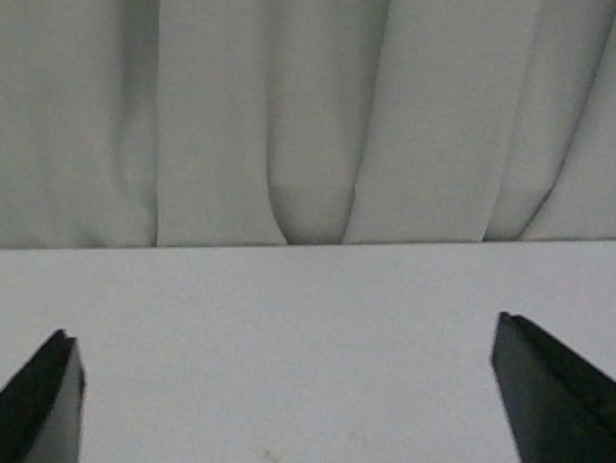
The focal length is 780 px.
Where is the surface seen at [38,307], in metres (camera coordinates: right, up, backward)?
(-0.171, -0.049, -0.484)

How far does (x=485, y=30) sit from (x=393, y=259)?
178mm

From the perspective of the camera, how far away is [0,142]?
45.5 cm

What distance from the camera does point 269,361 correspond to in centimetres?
46.5

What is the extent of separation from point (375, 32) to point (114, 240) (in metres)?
0.23

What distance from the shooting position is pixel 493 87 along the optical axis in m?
0.46

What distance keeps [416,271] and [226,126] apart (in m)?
0.17

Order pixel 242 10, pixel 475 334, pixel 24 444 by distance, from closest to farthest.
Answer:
pixel 24 444
pixel 242 10
pixel 475 334

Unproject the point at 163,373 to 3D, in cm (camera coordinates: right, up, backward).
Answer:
(-8.3, -8.1, -45.0)

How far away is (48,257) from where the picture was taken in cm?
52.2

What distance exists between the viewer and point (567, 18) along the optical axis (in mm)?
465

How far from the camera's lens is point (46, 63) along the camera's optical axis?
1.396 ft

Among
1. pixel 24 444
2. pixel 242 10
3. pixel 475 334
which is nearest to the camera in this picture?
pixel 24 444

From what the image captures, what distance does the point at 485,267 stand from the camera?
556 mm

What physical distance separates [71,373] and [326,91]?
1.284 ft

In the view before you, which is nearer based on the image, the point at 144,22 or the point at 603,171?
the point at 144,22

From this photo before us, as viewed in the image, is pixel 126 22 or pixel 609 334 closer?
pixel 126 22

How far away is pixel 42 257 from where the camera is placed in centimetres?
52.1

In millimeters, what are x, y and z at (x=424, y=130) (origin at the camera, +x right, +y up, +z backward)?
(69, 62, -483)

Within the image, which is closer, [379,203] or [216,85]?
[216,85]

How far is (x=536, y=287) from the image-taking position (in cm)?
54.4

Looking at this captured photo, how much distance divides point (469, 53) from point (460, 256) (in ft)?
0.54

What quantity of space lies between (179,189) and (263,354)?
0.385 feet
